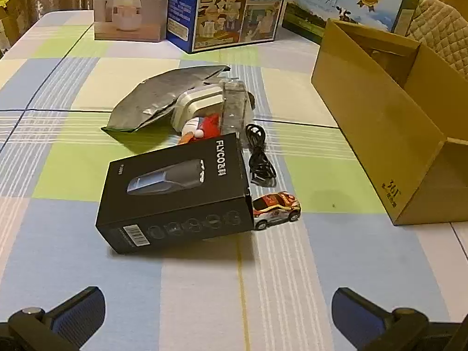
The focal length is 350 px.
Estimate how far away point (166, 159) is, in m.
0.307
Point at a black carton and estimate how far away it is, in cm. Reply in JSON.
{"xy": [178, 196], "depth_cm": 27.4}
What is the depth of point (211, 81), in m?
0.441
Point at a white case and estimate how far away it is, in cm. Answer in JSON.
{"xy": [198, 105], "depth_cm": 40.1}
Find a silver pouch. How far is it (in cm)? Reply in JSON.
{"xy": [164, 98], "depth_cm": 41.1}
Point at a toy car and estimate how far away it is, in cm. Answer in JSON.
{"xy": [276, 210], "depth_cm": 34.7}
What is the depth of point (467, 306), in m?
0.310
